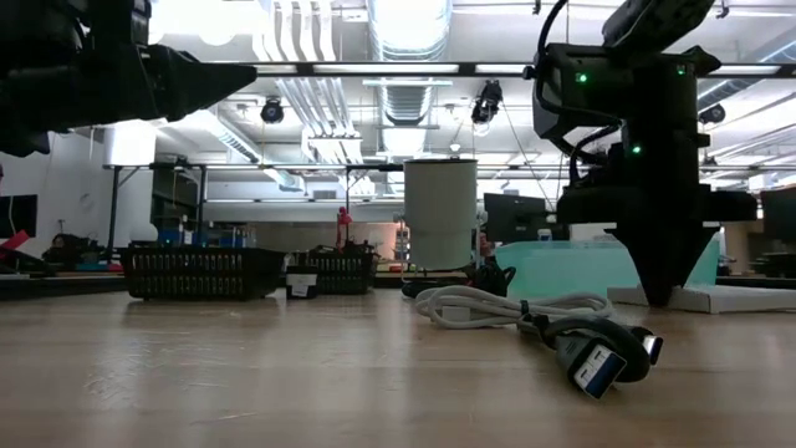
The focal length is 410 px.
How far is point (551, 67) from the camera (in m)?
0.33
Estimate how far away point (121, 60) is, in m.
0.30
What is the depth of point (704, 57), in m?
0.34
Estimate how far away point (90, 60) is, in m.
0.35
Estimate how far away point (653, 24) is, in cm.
31.4
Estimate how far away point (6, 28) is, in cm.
35.8
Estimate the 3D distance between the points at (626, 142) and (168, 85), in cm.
39.6
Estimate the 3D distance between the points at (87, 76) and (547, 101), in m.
0.40
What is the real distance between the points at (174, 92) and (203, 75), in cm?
3.4
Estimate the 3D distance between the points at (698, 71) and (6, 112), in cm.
59.3
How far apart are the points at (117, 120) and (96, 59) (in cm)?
5.5
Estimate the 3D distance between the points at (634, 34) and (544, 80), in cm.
7.1
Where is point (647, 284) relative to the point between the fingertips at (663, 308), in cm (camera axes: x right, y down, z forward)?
-1.3, -2.0, 0.1
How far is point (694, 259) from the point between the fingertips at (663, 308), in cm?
4.8
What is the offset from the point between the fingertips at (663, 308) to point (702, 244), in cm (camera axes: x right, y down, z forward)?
2.0, -5.5, -1.7
